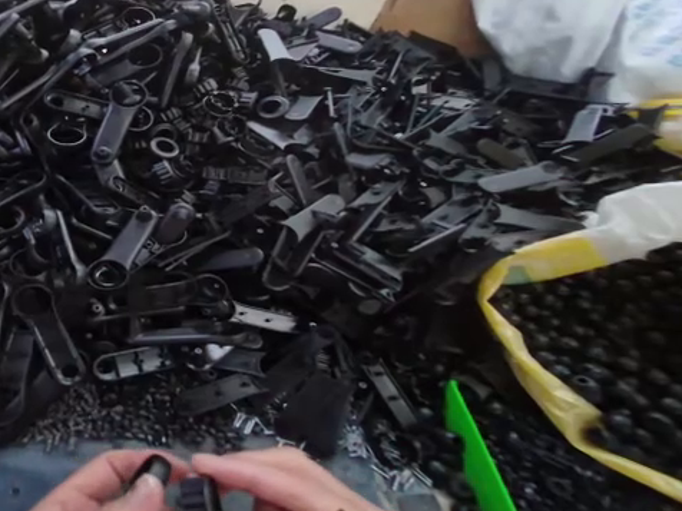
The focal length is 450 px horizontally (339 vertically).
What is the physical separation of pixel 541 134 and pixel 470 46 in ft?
0.517

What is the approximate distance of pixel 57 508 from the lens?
21.6 centimetres

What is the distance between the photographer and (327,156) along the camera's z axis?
44.0 cm

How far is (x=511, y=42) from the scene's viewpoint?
603mm

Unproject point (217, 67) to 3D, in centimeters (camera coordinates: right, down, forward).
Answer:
(-10.0, -23.5, 40.6)

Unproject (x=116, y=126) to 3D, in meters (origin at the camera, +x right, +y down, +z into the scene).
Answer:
(-0.166, -0.135, 0.324)

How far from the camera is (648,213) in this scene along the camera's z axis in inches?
17.28

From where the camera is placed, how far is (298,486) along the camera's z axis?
0.779ft

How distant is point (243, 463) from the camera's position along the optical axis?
23.5 cm

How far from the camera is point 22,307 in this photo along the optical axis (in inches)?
11.78

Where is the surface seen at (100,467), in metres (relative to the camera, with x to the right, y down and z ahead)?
(-0.123, 0.155, 0.242)

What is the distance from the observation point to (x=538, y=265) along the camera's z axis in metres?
0.456

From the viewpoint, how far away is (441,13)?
1.871 feet
